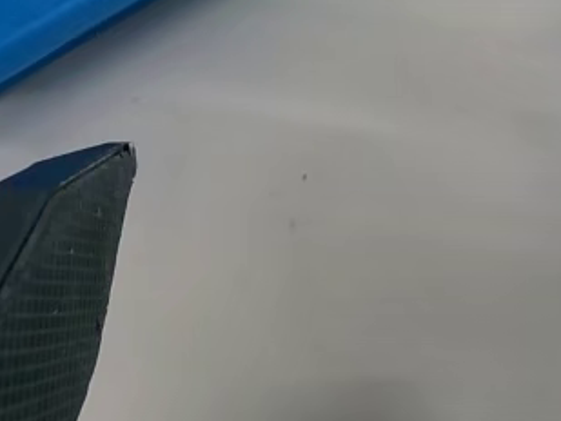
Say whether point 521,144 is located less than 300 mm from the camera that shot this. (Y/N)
Y
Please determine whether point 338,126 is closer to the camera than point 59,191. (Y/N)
N
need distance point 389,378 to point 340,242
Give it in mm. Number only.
31
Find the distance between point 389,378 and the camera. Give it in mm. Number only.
126
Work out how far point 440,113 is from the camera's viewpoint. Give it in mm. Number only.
168
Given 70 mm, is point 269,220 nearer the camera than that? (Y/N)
N
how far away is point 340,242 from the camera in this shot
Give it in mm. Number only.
146
